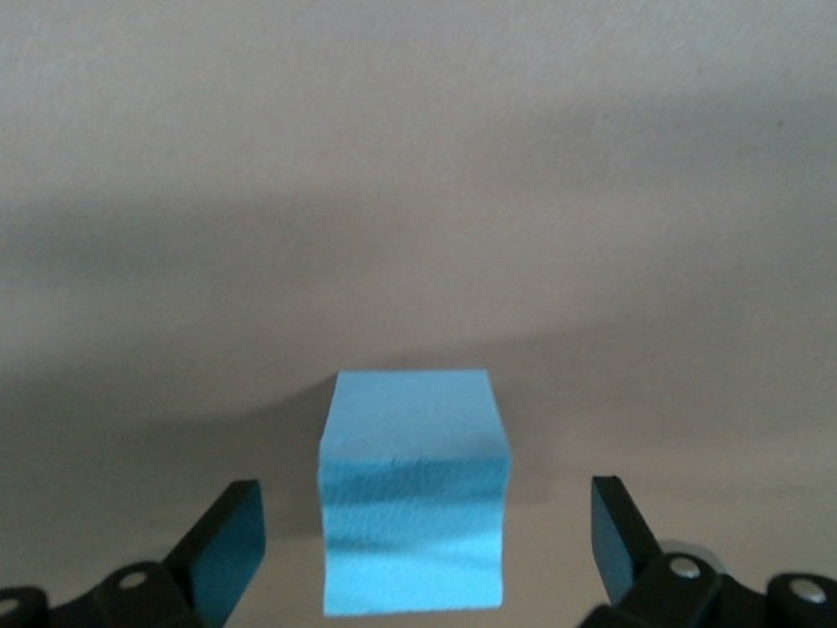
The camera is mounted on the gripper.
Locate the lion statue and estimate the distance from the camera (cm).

I don't see the lion statue anywhere in the frame.

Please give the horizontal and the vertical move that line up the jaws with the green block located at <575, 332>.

I can't find the green block in this picture.

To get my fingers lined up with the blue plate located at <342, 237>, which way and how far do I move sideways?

I don't see a blue plate.

